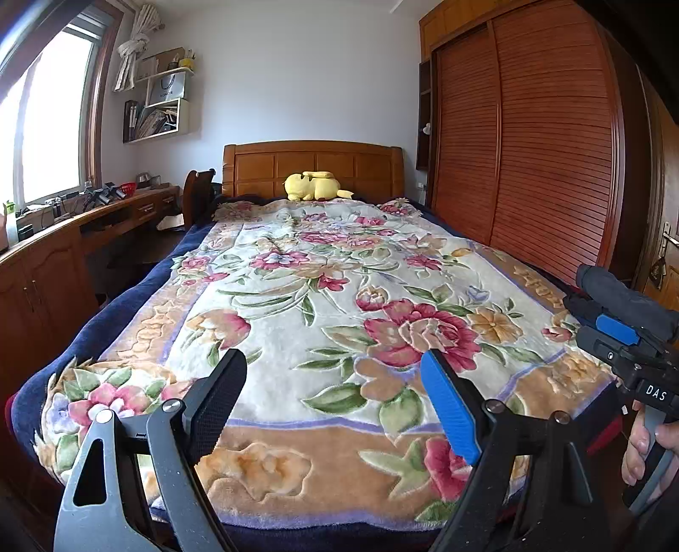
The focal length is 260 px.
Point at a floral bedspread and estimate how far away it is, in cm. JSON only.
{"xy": [333, 297], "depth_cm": 67.2}
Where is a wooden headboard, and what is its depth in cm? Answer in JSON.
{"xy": [366, 169], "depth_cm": 193.1}
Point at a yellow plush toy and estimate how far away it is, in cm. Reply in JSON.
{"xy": [305, 187], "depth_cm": 167.6}
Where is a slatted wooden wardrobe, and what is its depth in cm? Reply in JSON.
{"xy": [526, 169], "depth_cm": 84.5}
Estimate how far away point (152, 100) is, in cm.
129.3
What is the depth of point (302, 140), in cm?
179.2
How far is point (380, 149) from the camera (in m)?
1.905
